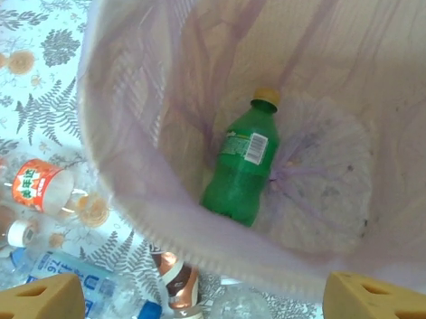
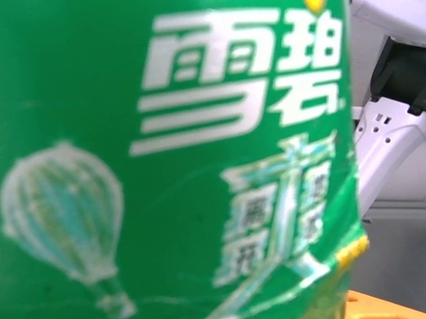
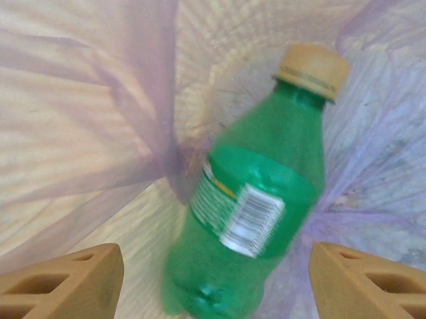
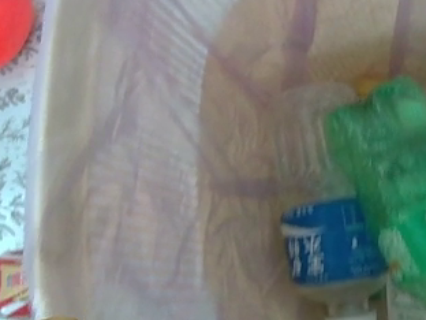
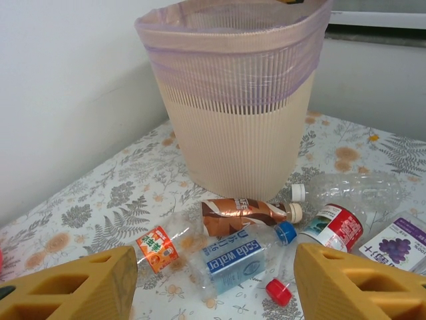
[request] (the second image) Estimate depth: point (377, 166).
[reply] ~37.5 cm
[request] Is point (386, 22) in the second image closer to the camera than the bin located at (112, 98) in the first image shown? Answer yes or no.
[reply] No
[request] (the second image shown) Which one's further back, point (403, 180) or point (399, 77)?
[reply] Point (403, 180)
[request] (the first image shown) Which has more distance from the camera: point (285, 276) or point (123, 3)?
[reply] Point (123, 3)
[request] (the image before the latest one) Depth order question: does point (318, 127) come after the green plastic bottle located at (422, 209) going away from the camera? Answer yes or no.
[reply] Yes
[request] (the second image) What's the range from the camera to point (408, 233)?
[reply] ~69.5 cm
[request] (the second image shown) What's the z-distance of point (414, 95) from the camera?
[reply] ~36.9 cm
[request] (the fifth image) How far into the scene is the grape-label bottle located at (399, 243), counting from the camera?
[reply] ~34.9 cm
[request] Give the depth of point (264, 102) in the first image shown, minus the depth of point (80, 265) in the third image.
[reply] 33.4 cm
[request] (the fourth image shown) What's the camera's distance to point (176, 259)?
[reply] ~23.2 cm
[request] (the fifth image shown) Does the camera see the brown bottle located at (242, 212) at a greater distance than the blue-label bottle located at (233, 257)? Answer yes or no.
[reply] Yes
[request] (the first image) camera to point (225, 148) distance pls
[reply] ~39.4 cm
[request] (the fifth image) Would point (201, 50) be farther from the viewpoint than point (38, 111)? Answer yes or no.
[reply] No
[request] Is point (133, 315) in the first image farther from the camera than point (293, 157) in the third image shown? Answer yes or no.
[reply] Yes
